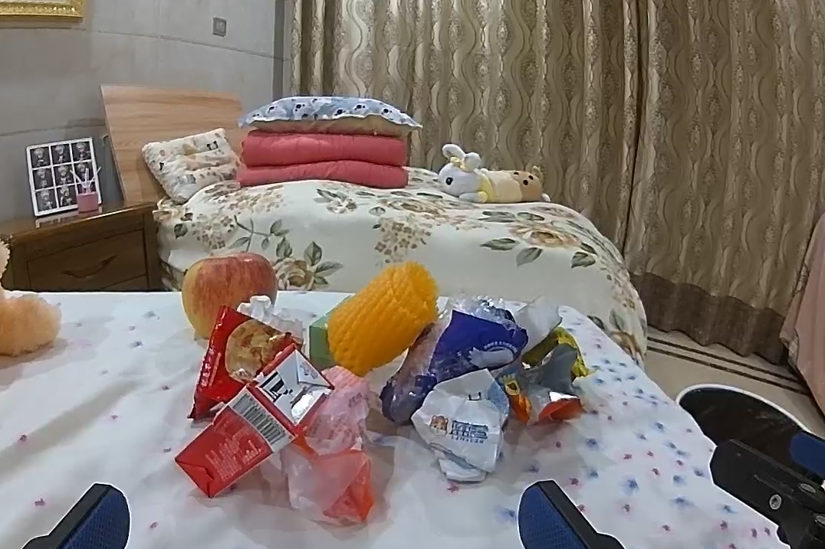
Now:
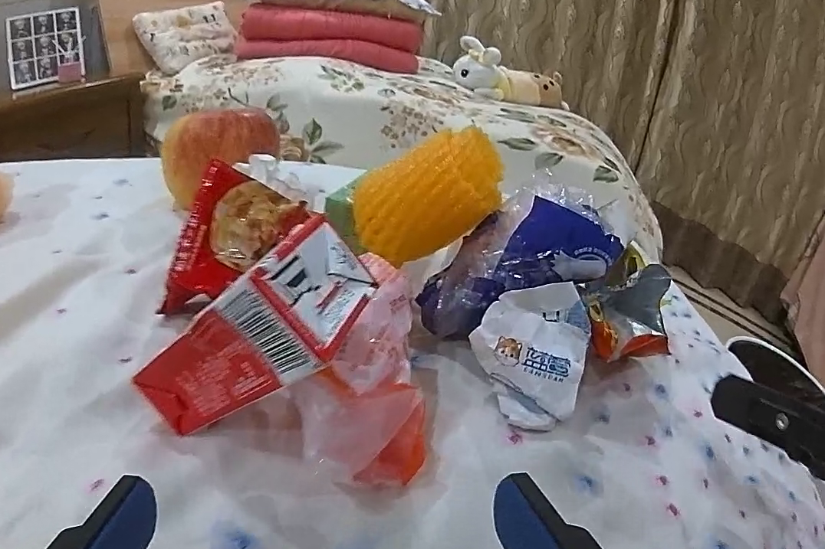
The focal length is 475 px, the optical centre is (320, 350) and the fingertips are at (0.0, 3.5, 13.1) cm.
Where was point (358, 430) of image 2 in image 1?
[323, 481]
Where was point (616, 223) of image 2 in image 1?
[536, 316]
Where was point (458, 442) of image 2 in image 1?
[405, 493]
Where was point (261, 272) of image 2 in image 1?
[254, 383]
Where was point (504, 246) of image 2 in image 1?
[433, 351]
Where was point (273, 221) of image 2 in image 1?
[268, 348]
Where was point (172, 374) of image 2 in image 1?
[202, 453]
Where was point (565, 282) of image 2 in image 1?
[481, 370]
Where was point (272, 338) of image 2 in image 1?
[263, 423]
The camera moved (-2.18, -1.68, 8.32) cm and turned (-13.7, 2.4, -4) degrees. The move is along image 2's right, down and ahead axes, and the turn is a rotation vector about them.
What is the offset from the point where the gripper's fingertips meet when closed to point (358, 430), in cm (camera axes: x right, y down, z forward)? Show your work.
In image 1: (323, 481)
Lens distortion: small
Without the rotation = (323, 481) rotated by (13.7, -2.4, 4) degrees = (298, 364)
Parallax in y = 364 - 430 = -66 px
Pixels from centre = 364 - 350 = 14 px
Depth = (focal length · move down - pixels from centre · move ahead) / parallax = (475 · (-1.68) - 14 · 8.32) / (-66) = (-798 - 116.48) / (-66) = -914.48 / (-66) = 13.9 cm
Right of the camera = (x - centre x) · depth / focal length = (358 - 320) · 13.9 / 475 = 1.1 cm
Down from the camera = (y - centre y) · depth / focal length = (430 - 350) · 13.9 / 475 = 2.3 cm
From the fingertips = (right, down, depth) - fingertips = (1.1, 2.3, 13.9) - (0.0, 3.5, 13.1) = (1.1, -1.2, 0.8) cm
If I closed now, would that point be between the fingertips? maybe
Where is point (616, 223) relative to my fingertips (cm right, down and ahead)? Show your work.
In image 1: (536, 316)
Lens distortion: too large to triangulate
Depth by eye ≈ 22.9 cm
Right of the camera ≈ 17.2 cm
Down from the camera ≈ -7.4 cm
From the fingertips = (right, down, depth) - fingertips = (17.2, -7.4, 22.9) - (0.0, 3.5, 13.1) = (17.2, -10.9, 9.8) cm
If I closed now, would that point be between the fingertips? no
